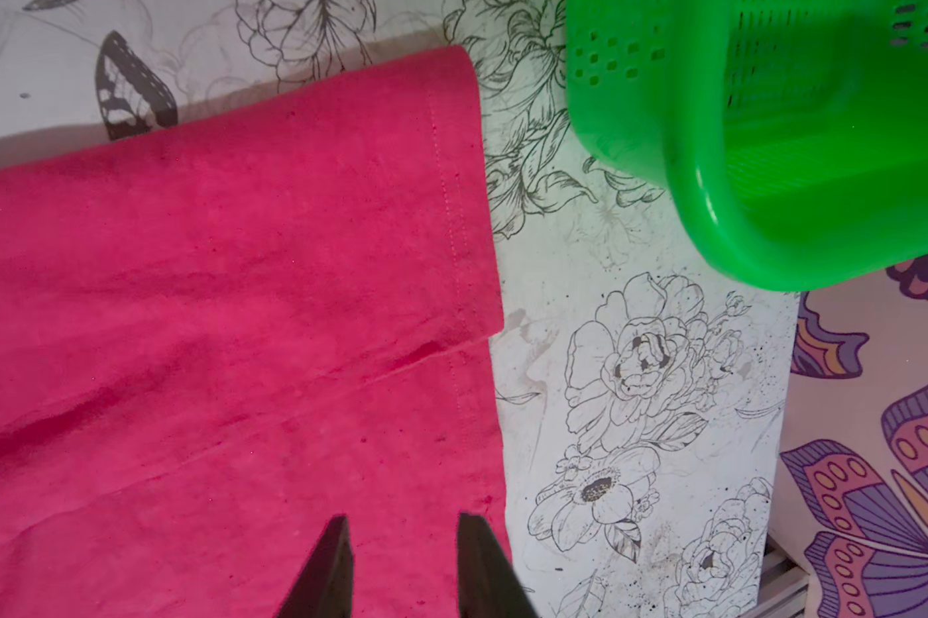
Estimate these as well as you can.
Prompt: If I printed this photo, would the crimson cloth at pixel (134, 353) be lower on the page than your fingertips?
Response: no

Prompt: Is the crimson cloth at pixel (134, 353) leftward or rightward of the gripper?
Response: left

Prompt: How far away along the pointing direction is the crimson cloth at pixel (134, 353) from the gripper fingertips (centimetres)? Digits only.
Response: 8.1

